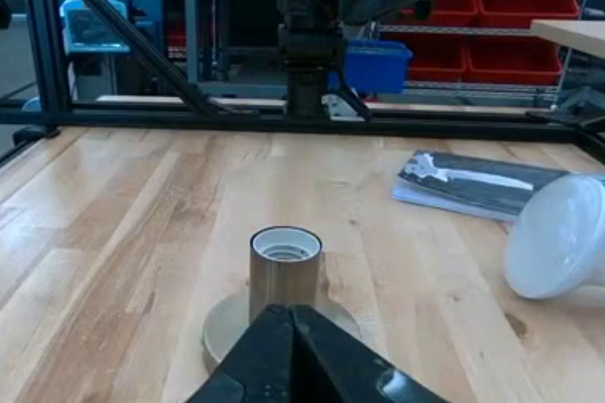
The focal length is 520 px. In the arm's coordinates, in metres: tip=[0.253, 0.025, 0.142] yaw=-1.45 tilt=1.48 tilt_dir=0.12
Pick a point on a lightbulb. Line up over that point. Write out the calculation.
Lightbulb: pixel (572, 252)
Going straight down, the gripper lands: below the image
Error right in the image ≈ 0.206 m
Error up in the image ≈ 0.204 m
Image right, in the arm's axes = (cos(yaw), sin(yaw)) = (cos(-1.45), sin(-1.45)) = (0.121, -0.993)
Image up, in the arm's axes = (-sin(yaw), cos(yaw)) = (0.993, 0.121)
Move = error right · image right + error up · image up = 0.206 · (0.121, -0.993) + 0.204 · (0.993, 0.121) = (0.227, -0.180) m
Goal = tip + move = (0.253, 0.025) + (0.227, -0.180) = (0.480, -0.155) m
Distance to move = √(0.227² + (-0.180)²) = 0.290 m
Lined up to begin with (within 0.02 m)? 0.290 ≥ 0.02, so no
